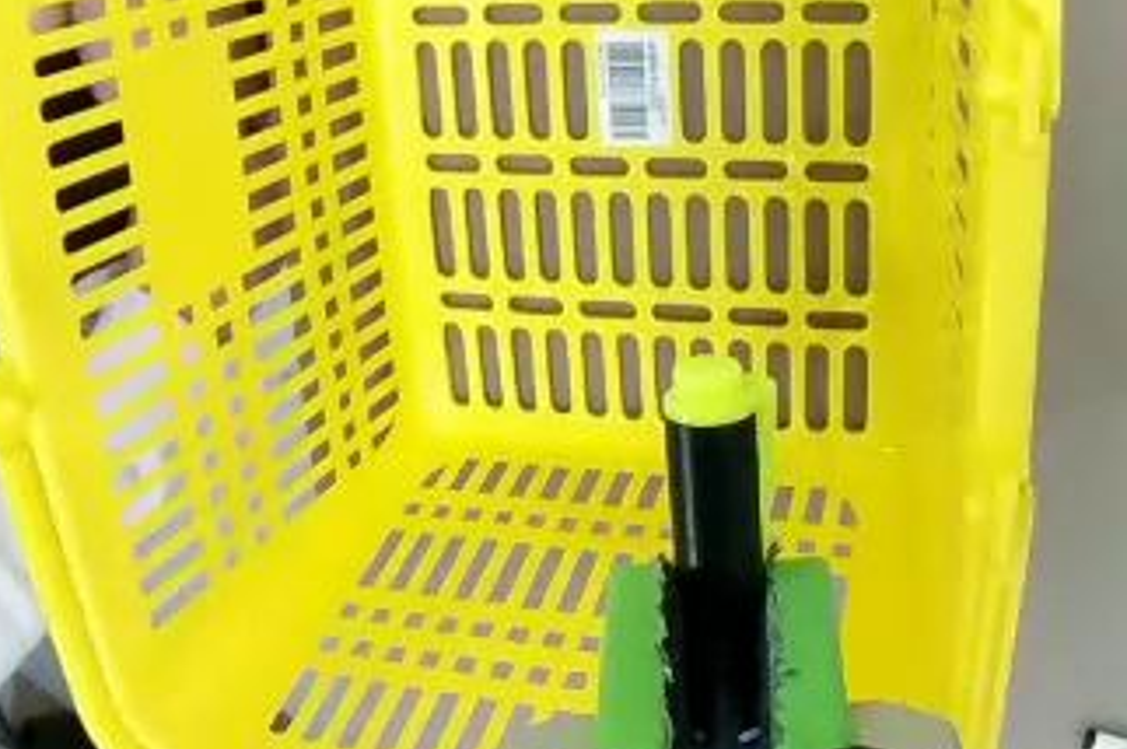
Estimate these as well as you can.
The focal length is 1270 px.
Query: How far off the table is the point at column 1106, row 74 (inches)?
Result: 0.0 inches
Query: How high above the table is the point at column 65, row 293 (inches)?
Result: 6.5 inches
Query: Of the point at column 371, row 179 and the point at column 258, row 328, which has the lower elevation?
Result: The point at column 371, row 179
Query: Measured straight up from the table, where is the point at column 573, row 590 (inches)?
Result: 3.3 inches
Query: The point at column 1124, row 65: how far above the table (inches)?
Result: 0.0 inches
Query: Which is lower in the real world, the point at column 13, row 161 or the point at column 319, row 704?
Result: The point at column 319, row 704
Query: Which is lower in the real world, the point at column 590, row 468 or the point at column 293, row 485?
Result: The point at column 590, row 468
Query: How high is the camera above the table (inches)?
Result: 16.2 inches
